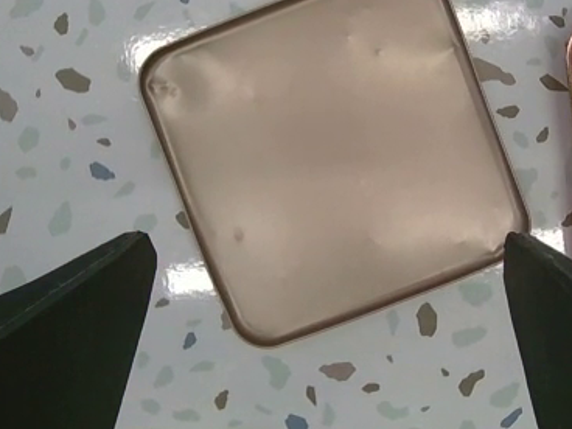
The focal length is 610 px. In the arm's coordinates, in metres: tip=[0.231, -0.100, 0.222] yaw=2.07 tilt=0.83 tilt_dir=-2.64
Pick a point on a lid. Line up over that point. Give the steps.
Lid: at (319, 156)
Where the gripper would land: (341, 181)
Error right in the image ≈ -0.012 m
Error up in the image ≈ 0.015 m
Image right, in the arm's axes = (cos(yaw), sin(yaw)) = (cos(2.07), sin(2.07)) = (-0.479, 0.878)
Image up, in the arm's axes = (-sin(yaw), cos(yaw)) = (-0.878, -0.479)
Move = error right * image right + error up * image up = -0.012 * (-0.479, 0.878) + 0.015 * (-0.878, -0.479) = (-0.007, -0.018) m
Target = tip + move = (0.231, -0.100) + (-0.007, -0.018) = (0.224, -0.118) m
Distance to move = sqrt((-0.007)^2 + (-0.018)^2) = 0.019 m
Lined up before the move (within 0.02 m)? 0.019 < 0.02, so yes
